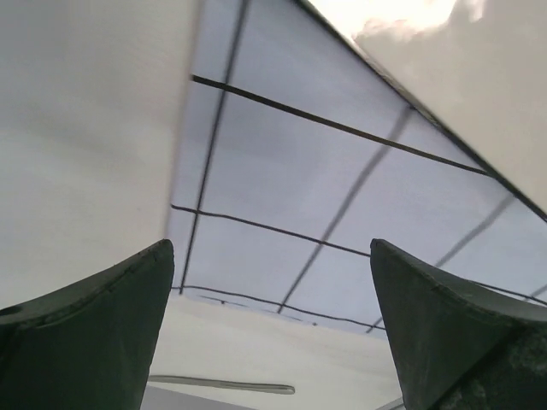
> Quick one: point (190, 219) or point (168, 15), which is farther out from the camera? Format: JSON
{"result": "point (190, 219)"}
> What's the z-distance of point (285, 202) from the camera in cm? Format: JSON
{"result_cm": 19.9}
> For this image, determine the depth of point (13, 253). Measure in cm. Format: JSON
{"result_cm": 25.7}
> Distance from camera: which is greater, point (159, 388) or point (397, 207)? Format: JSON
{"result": "point (159, 388)"}
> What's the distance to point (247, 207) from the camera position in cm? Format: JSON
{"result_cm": 20.4}
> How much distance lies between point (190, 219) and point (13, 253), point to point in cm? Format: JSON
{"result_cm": 15.7}
